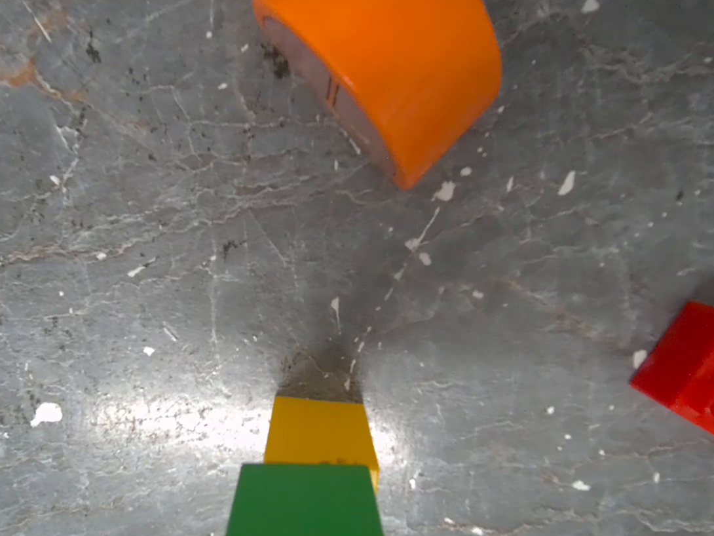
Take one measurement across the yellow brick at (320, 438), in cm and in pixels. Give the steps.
Actual span ~ 3.2 cm
Endpoints: (269, 429), (374, 448)
Apparent span = sqrt((374 - 269)**2 + (448 - 429)**2) = 107 px
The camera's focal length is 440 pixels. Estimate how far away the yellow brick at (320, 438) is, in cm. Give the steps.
Distance from the camera = focal length * actual span / apparent span = 440 * 3.2 / 107 = 13.2 cm
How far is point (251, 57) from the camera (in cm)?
13.1
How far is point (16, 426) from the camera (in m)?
0.161
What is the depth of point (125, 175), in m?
0.139
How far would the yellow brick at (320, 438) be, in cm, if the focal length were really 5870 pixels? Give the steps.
Distance from the camera = focal length * actual span / apparent span = 5870 * 3.2 / 107 = 175.6 cm
